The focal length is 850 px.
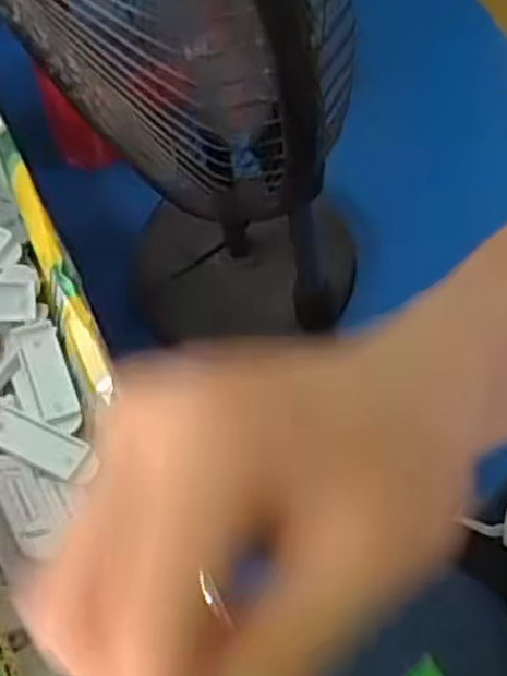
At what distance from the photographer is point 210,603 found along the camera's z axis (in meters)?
0.158

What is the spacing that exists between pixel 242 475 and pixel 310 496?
15 mm

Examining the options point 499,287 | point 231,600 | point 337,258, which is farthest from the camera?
point 337,258

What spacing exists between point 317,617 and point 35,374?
0.928 ft

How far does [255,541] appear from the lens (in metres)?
0.163

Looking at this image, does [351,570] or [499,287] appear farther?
[499,287]

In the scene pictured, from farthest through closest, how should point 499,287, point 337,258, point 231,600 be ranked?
point 337,258 → point 499,287 → point 231,600

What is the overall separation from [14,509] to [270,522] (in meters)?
0.242

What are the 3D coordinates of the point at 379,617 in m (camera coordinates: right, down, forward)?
(0.027, 0.059, 0.172)

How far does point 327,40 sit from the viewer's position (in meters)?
0.436

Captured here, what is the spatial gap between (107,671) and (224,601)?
2.5cm

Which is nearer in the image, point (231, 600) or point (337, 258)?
point (231, 600)

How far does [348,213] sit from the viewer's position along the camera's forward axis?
133.8 cm

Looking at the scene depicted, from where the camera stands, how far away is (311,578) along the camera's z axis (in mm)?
165

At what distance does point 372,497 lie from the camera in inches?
6.97

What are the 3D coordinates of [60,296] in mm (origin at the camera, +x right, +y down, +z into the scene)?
(-89, -18, 406)

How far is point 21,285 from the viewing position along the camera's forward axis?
43.2 centimetres

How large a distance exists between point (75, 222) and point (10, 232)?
26.28 inches

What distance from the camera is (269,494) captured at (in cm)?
16.5

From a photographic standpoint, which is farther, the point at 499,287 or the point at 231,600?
the point at 499,287

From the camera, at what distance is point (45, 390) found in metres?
0.413

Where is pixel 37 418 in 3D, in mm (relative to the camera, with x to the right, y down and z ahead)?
(-100, 38, 404)
